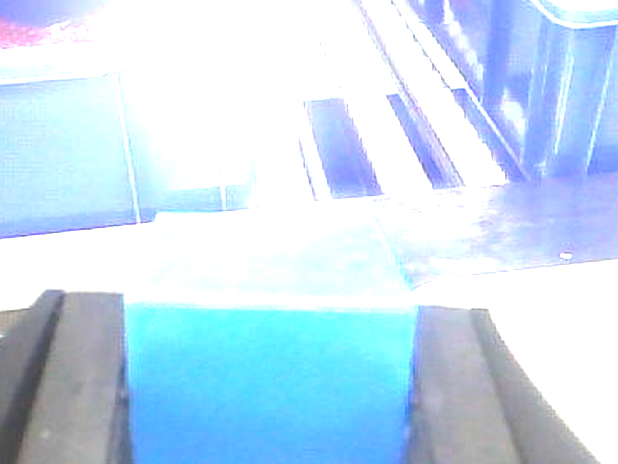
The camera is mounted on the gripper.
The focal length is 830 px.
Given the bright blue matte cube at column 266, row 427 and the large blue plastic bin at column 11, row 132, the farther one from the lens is the large blue plastic bin.
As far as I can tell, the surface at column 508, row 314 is 47.7 centimeters from the camera.
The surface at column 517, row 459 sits 9.1 centimeters from the camera.
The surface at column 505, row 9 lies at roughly 67.4 centimeters from the camera.
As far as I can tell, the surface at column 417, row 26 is 92.0 centimeters from the camera.
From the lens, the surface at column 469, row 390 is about 10.3 centimeters away.
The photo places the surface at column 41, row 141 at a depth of 55.2 centimeters.
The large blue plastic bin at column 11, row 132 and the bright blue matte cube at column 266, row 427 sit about 48.7 centimeters from each other.
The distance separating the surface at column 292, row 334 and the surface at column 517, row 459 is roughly 2.7 centimeters.
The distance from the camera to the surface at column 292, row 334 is 9.9 centimeters.
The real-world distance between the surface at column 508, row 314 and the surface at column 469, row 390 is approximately 38.5 centimeters.
